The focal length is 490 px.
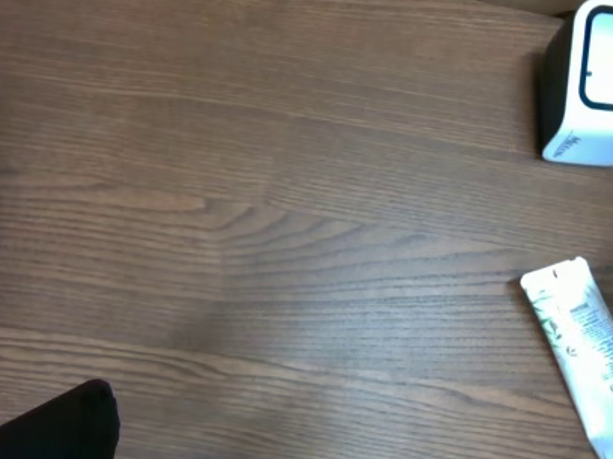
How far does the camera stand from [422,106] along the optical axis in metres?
0.448

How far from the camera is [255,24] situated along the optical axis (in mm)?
466

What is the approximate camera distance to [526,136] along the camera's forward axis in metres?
0.443

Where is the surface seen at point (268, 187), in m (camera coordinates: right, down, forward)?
(-0.030, -0.036, 0.423)

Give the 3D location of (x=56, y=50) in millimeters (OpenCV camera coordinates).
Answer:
(-214, -155, 453)

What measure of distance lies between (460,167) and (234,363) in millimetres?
256

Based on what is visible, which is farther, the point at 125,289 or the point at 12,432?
the point at 125,289

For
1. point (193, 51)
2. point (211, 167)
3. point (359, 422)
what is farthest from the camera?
point (193, 51)

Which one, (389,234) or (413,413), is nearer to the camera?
(413,413)

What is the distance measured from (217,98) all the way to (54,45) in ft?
0.481

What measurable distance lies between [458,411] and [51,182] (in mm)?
374

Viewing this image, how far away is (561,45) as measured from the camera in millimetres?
406

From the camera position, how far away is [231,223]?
414 mm

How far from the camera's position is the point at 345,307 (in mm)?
397

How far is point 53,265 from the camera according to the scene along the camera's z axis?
0.402 metres

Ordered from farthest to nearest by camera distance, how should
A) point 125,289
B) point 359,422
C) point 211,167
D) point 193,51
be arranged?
point 193,51, point 211,167, point 125,289, point 359,422

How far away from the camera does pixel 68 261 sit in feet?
1.322

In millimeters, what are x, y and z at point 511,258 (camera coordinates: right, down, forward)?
(180, 25, 411)

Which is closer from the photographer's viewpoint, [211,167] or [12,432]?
[12,432]

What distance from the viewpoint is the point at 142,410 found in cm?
37.4

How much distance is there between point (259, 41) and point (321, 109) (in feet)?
0.288

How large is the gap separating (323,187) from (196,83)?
0.479 ft

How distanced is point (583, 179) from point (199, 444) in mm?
401
